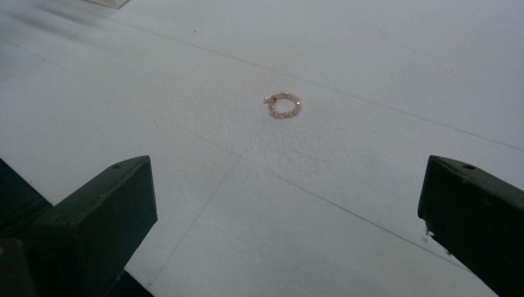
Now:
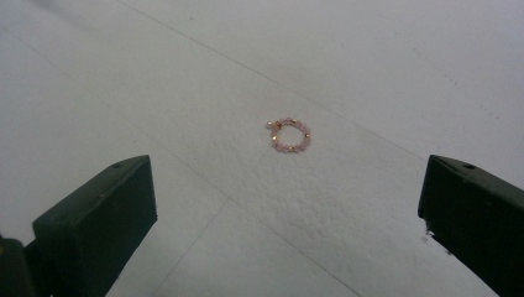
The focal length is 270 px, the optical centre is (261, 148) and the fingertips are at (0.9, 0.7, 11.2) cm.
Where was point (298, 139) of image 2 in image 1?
[290, 107]
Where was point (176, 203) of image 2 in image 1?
[196, 167]
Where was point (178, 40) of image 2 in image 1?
[185, 48]
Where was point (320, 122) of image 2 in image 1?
[308, 93]
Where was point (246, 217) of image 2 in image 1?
[254, 169]
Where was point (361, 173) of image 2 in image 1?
[345, 125]
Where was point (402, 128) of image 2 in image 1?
[374, 88]
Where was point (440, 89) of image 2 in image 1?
[403, 57]
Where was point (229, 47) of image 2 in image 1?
[228, 48]
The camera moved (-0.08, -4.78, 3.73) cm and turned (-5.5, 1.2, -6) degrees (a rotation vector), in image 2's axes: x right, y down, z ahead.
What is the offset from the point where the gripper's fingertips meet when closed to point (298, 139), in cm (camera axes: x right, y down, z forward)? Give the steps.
Same point in image 1: (290, 107)
Lens distortion: small
Corrected for the turn = (290, 107) rotated by (5.5, -1.2, 6) degrees = (290, 83)
Parallax in y = 83 - 139 = -56 px
Pixels from centre = 83 - 148 = -65 px
Depth = (focal length * move down - pixels from centre * move ahead) / parallax = (270 * (-4.78) - (-65) * 3.73) / (-56) = (-1290.6 - (-242.45)) / (-56) = -1048.15 / (-56) = 18.7 cm
Right of the camera = (x - centre x) * depth / focal length = (298 - 261) * 18.7 / 270 = 2.6 cm
Down from the camera = (y - centre y) * depth / focal length = (139 - 148) * 18.7 / 270 = -0.6 cm
Offset = (right, down, depth) - fingertips = (2.6, -0.6, 18.7) - (0.9, 0.7, 11.2) = (1.7, -1.3, 7.5) cm
Between the fingers? no
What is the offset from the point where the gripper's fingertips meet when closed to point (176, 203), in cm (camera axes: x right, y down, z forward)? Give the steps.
Same point in image 1: (196, 167)
Lens distortion: small
Corrected for the turn = (196, 167) rotated by (5.5, -1.2, 6) degrees = (190, 134)
Parallax in y = 134 - 203 = -69 px
Pixels from centre = 134 - 148 = -14 px
Depth = (focal length * move down - pixels from centre * move ahead) / parallax = (270 * (-4.78) - (-14) * 3.73) / (-69) = (-1290.6 - (-52.22)) / (-69) = -1238.38 / (-69) = 17.9 cm
Right of the camera = (x - centre x) * depth / focal length = (176 - 261) * 17.9 / 270 = -5.6 cm
Down from the camera = (y - centre y) * depth / focal length = (203 - 148) * 17.9 / 270 = 3.6 cm
Offset = (right, down, depth) - fingertips = (-5.6, 3.6, 17.9) - (0.9, 0.7, 11.2) = (-6.5, 2.9, 6.7) cm
Between the fingers? no
